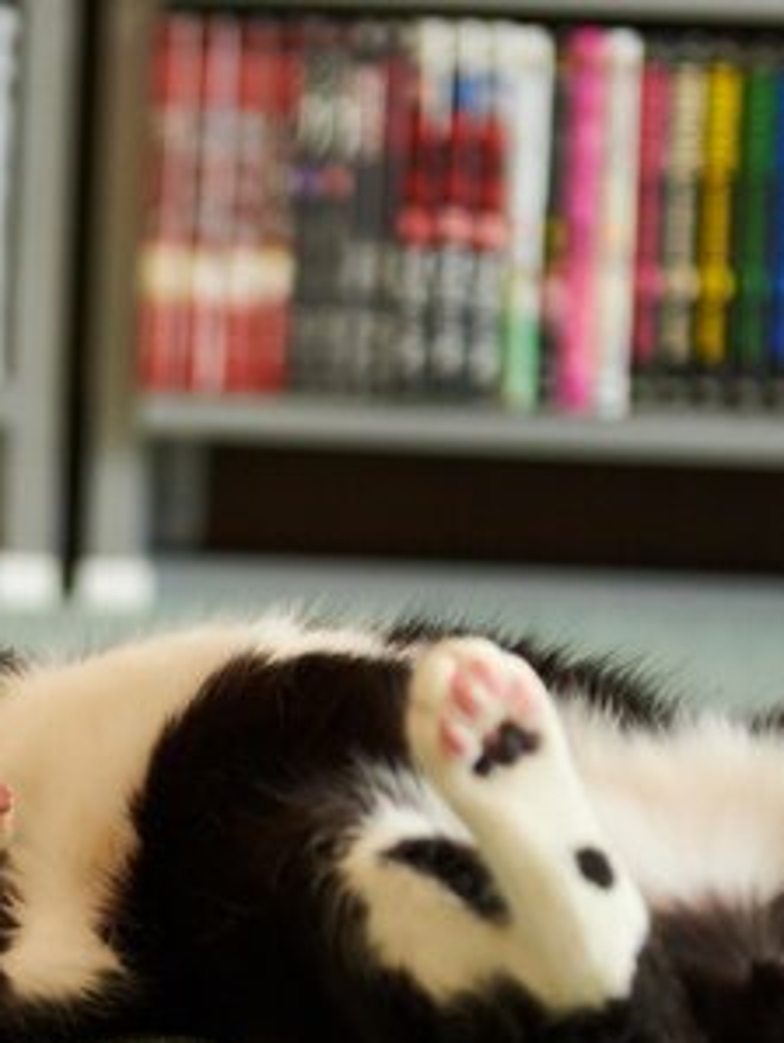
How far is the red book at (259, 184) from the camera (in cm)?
268.9
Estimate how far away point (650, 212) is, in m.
2.678
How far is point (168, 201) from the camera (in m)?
2.691
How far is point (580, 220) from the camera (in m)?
2.678
